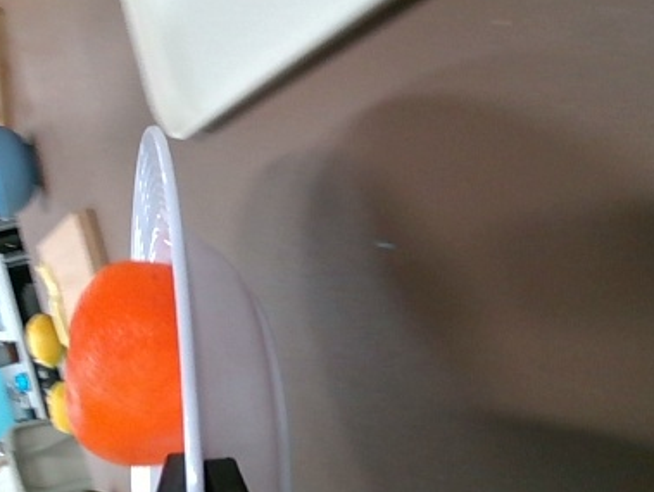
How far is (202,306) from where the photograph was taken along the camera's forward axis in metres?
0.180

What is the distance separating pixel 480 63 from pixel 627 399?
0.100 metres

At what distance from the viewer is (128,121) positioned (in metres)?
0.482

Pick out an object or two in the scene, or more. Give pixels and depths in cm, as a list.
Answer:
- orange (121, 365): 20.0 cm

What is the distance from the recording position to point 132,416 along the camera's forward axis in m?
0.200

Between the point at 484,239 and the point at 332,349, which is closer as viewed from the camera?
the point at 484,239

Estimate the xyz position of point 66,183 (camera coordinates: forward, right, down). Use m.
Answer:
(0.726, -0.294, -0.070)

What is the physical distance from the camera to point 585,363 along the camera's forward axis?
19.2 cm

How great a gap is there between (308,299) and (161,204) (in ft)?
0.322

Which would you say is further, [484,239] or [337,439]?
[337,439]

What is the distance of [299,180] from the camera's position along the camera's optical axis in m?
0.296

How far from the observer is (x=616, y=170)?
0.557ft

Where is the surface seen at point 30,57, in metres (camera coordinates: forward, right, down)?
(0.738, -0.343, -0.218)

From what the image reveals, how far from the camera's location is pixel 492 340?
221 millimetres

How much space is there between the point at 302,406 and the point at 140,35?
227 millimetres

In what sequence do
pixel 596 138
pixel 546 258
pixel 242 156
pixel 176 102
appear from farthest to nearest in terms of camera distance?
pixel 176 102 → pixel 242 156 → pixel 546 258 → pixel 596 138

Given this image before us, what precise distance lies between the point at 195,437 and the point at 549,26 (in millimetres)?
132

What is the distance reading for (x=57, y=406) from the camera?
3.274 feet
